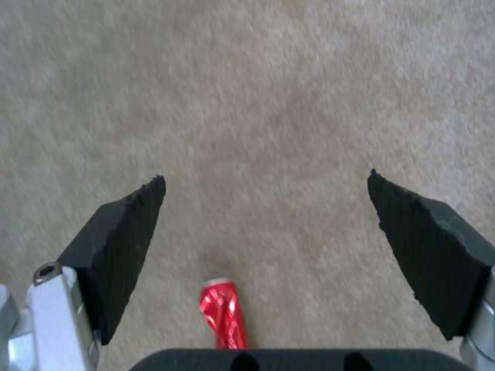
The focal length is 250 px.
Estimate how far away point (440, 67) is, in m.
0.46
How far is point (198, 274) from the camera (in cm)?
39.3
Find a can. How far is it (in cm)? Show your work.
Location: (224, 320)
Edge pixels: (204, 319), (241, 311)
Span in the image = sqrt((241 - 204)**2 + (319 - 311)**2) = 38 px
Actual span ~ 5.0 cm
Distance = focal length * actual span / span in the image = 250 * 5.0 / 38 = 32.9 cm
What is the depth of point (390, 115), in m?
0.45
